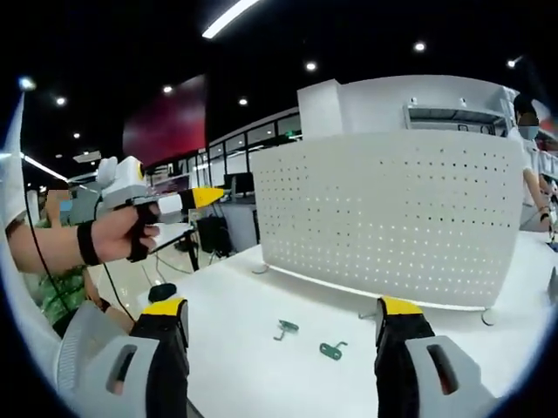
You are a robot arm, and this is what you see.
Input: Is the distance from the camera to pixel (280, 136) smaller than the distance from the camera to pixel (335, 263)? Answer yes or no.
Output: no
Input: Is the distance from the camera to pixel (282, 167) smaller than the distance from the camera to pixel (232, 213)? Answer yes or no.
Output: yes
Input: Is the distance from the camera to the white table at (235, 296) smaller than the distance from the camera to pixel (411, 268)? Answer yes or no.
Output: no
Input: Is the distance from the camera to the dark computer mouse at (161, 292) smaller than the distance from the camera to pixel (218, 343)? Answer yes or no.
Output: no
